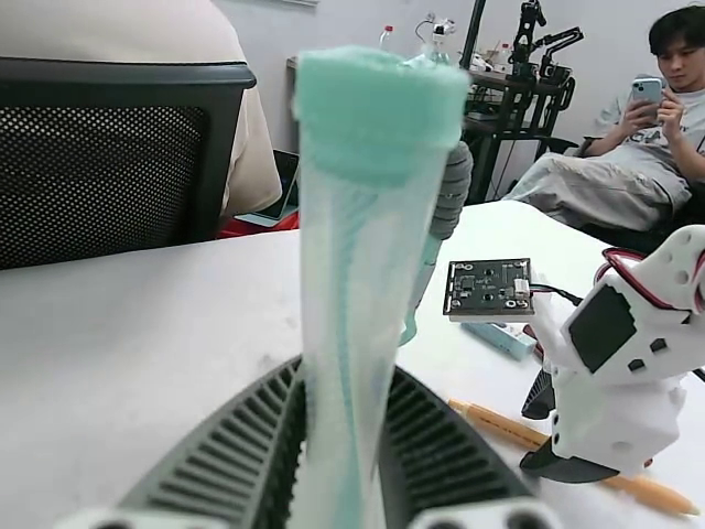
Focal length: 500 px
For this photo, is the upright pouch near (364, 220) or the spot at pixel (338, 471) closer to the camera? The nearer one is the upright pouch near (364, 220).
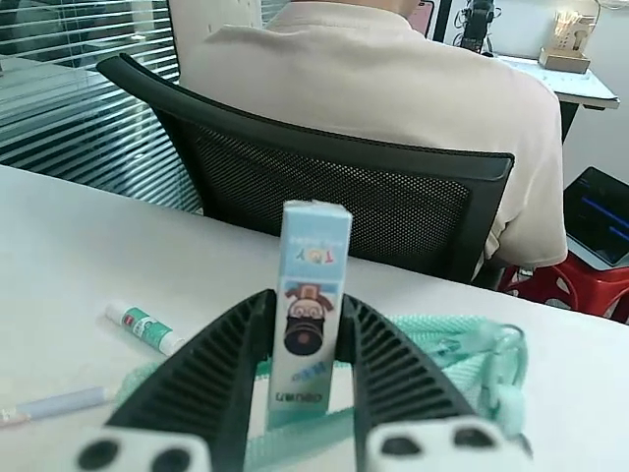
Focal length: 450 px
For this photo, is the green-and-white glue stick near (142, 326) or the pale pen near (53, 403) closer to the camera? The nearer one is the pale pen.
